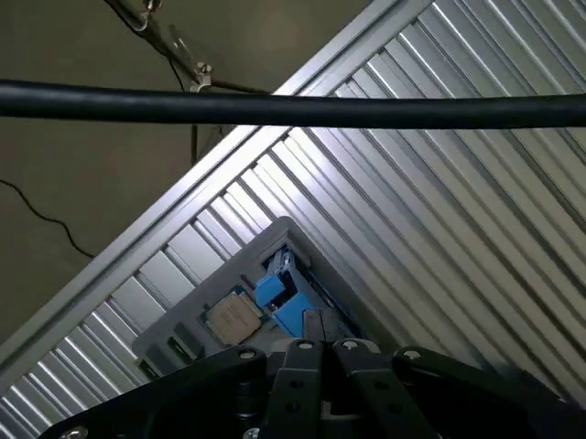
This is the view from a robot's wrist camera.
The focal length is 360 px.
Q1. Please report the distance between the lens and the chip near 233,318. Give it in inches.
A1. 13.2in

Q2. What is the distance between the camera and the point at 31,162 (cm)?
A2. 121.8cm

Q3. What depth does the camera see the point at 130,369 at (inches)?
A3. 14.4in

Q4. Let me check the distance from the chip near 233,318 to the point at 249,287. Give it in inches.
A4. 1.3in

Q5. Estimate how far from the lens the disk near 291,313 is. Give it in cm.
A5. 19.0cm

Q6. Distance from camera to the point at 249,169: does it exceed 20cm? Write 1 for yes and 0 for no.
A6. 1

